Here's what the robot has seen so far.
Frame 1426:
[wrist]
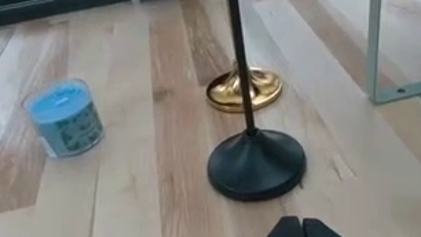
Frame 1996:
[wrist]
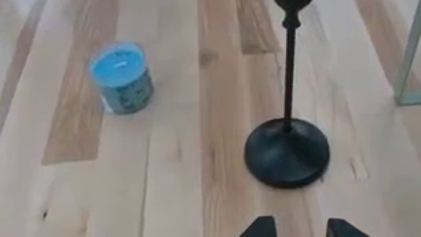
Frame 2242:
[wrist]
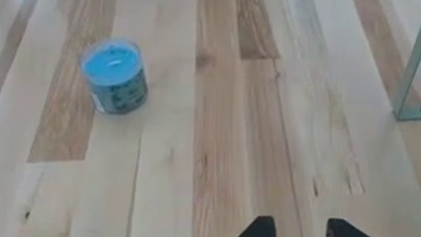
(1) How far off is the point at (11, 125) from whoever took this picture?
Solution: Looks like 39.6 cm.
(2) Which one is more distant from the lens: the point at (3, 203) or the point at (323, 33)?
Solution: I'd go with the point at (323, 33).
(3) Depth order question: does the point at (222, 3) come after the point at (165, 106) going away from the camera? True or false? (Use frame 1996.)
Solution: True
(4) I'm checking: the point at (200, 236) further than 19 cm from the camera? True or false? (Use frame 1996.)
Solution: True
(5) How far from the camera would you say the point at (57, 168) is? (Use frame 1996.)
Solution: About 37.6 cm.
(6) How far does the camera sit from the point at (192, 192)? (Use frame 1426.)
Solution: Roughly 30.2 cm from the viewpoint.
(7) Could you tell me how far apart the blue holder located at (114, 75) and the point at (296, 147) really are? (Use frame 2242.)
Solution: roughly 16.0 cm
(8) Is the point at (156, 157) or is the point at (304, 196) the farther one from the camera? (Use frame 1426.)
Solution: The point at (156, 157) is the more distant one.
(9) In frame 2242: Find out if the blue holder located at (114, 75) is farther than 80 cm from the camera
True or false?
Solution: False
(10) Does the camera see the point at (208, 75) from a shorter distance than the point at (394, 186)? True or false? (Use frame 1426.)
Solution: False
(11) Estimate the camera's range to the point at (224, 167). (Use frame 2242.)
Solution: The depth is 35.2 cm.
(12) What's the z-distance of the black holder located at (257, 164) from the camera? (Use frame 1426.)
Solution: Depth: 29.1 cm.
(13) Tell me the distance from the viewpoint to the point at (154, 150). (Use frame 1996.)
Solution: Somewhere near 37.8 cm.
